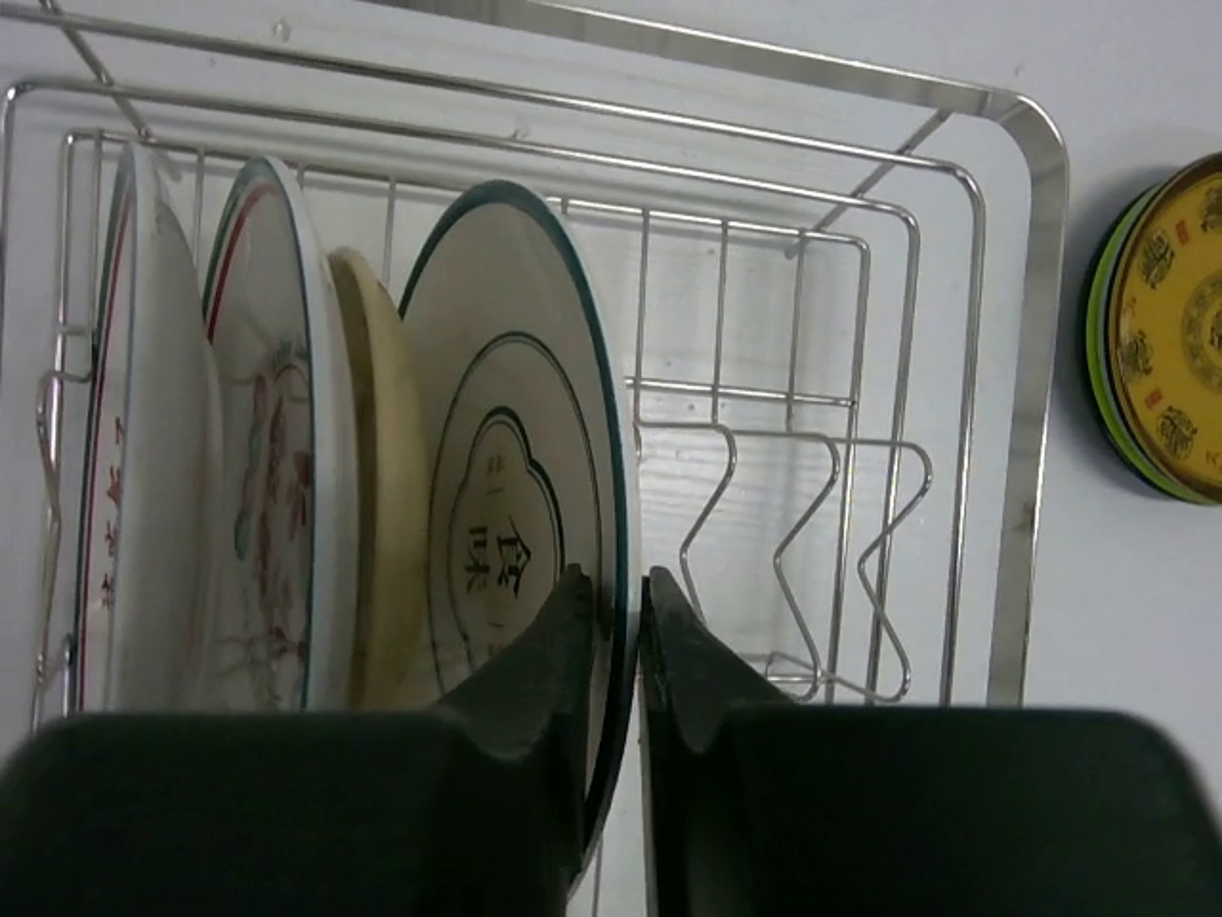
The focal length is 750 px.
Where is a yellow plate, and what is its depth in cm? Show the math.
Pixel: (1165, 310)
Opposite edges: (1164, 186), (1164, 470)
Size in the image = 470 − 186 = 284 px
Real size ≈ 11.8 cm
Distance = focal length × real size ÷ size in the image = 750 × 11.8 ÷ 284 = 31.2 cm
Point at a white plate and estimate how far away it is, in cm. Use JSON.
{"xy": [312, 449], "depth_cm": 13.7}
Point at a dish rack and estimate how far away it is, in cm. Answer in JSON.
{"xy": [837, 367], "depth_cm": 31.4}
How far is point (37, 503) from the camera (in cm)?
25.8
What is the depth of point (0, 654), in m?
0.258
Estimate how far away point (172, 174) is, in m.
0.262
